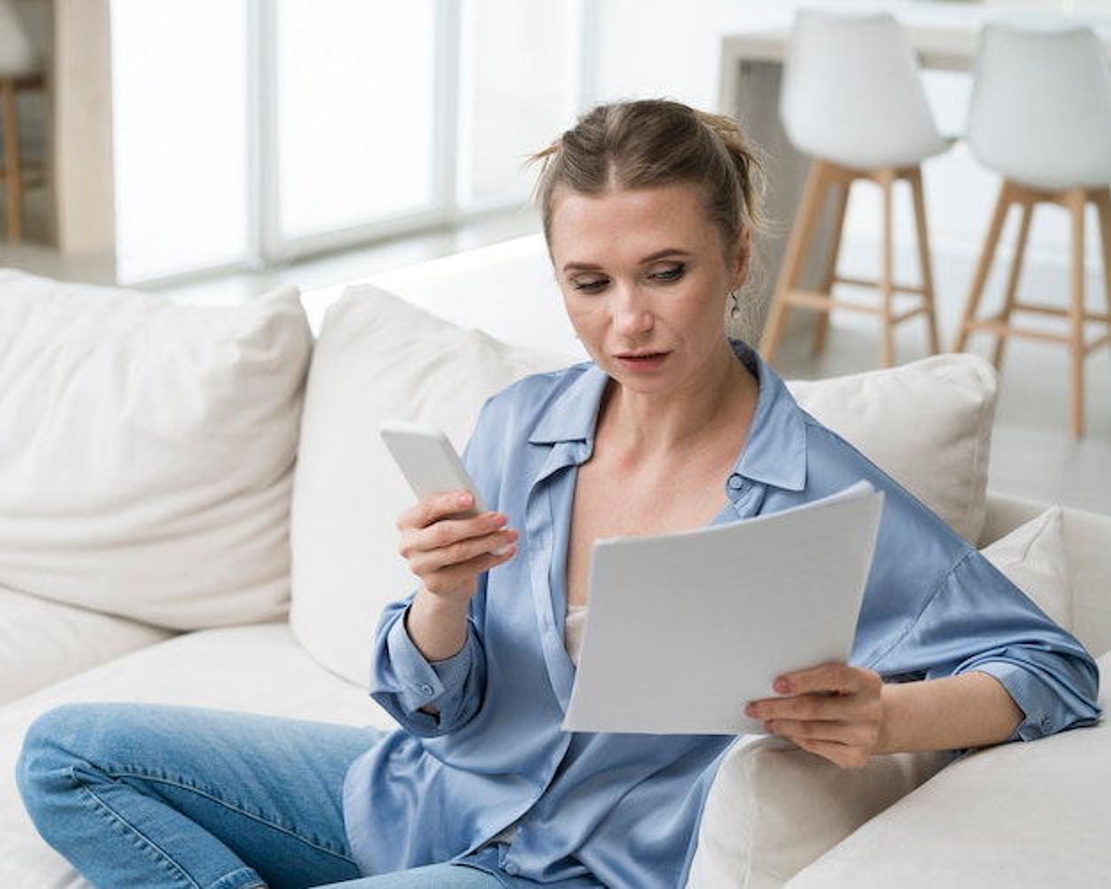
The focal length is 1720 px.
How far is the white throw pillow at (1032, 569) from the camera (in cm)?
169.5
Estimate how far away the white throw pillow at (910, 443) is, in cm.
178.7
